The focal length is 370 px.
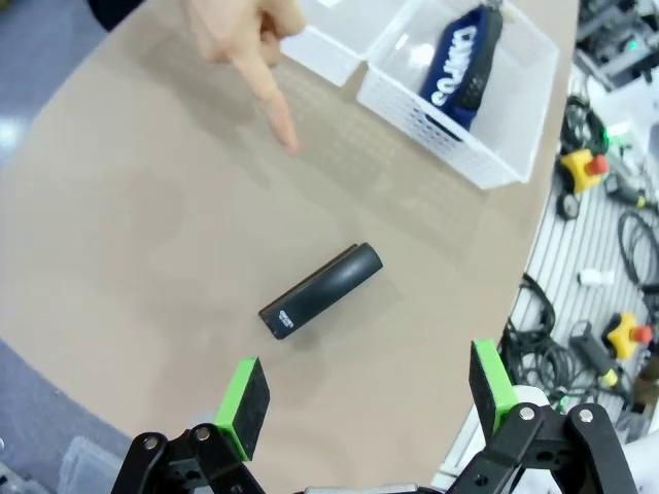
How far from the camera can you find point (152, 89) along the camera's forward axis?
34.7 centimetres

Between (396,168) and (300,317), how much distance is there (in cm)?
20.2

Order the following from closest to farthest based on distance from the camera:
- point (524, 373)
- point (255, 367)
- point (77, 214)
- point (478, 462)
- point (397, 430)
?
point (478, 462) → point (255, 367) → point (77, 214) → point (397, 430) → point (524, 373)

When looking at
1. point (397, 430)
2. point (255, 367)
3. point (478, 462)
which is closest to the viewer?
point (478, 462)

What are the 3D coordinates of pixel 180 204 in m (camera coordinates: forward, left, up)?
(0.341, 0.145, 0.047)

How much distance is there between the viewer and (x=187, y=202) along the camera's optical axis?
1.125 feet

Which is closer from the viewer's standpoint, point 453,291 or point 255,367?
point 255,367

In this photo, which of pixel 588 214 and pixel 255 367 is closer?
pixel 255 367

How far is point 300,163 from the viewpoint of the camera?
1.241 ft

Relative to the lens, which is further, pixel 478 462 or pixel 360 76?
pixel 360 76

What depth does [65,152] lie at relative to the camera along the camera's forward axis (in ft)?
1.03

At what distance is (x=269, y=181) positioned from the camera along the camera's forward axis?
0.37 m

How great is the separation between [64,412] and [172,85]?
1227mm

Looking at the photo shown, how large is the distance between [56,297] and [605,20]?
2.80 meters

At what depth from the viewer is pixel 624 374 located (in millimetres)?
592

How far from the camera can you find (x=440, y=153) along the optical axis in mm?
415

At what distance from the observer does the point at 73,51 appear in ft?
3.83

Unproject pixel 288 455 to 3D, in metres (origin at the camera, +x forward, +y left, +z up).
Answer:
(0.330, 0.041, -0.200)

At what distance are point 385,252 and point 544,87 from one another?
328mm

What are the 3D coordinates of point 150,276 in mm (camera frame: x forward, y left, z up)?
(324, 169, -22)

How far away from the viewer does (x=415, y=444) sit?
0.36 metres

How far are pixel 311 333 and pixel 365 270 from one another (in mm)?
85

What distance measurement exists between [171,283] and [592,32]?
9.667ft
